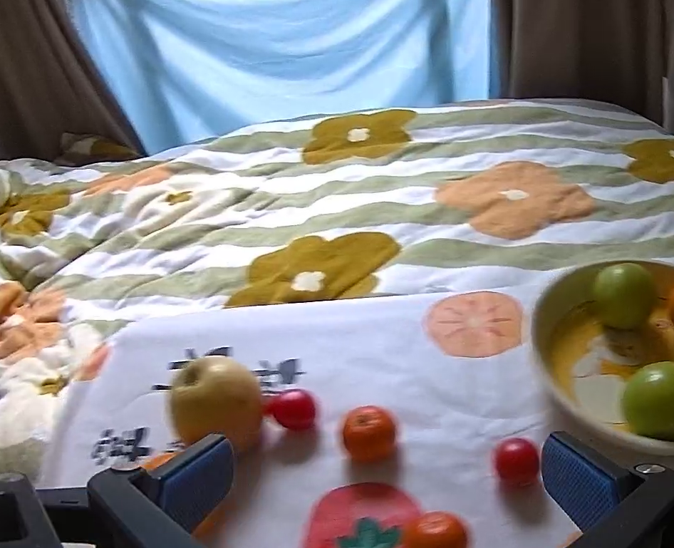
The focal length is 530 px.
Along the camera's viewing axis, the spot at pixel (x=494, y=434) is 335 mm out.
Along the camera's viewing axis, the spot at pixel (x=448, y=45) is 1554 mm out.
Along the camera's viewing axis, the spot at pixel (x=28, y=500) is 80 mm out.
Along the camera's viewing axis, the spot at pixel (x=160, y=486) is 104 mm out.
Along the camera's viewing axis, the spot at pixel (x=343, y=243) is 902 mm out.
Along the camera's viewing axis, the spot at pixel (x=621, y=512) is 75 mm out.
